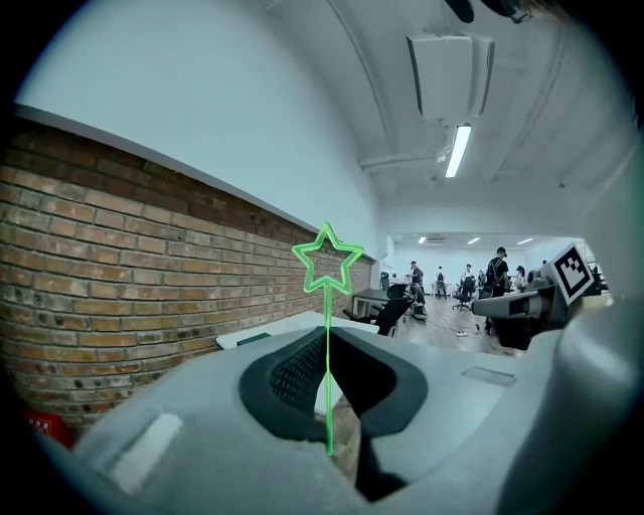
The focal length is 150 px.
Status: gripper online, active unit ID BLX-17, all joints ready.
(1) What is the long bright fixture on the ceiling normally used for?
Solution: It is normally used to light up the room.
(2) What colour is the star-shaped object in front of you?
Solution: The star-shaped object is green.
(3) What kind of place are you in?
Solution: An indoor office or workshop space
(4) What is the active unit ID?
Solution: BLX-17
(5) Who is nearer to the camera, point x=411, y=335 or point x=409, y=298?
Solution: Point x=409, y=298.
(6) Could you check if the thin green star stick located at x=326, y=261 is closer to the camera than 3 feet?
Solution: Nope.
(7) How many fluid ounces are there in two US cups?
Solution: There are 16 US fluid ounces in two US cups.
